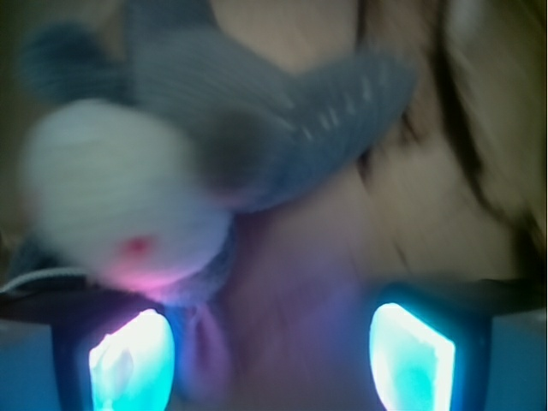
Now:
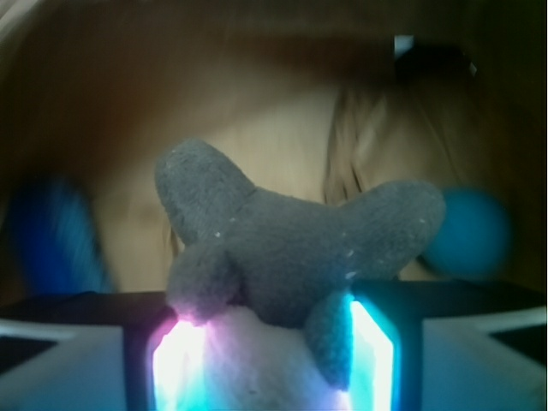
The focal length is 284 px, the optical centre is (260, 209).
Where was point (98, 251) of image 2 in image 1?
out of view
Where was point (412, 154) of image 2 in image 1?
[518, 31]
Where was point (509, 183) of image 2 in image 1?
out of view
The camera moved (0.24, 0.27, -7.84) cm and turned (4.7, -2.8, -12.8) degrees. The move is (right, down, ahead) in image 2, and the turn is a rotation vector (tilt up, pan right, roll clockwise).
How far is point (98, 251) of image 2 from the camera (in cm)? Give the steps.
In image 1: out of view, so can't triangulate
Estimated depth ≈ 14.4 cm
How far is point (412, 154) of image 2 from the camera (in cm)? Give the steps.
In image 1: (518, 31)
Lens distortion: too large to triangulate
Estimated depth ≈ 14.2 cm
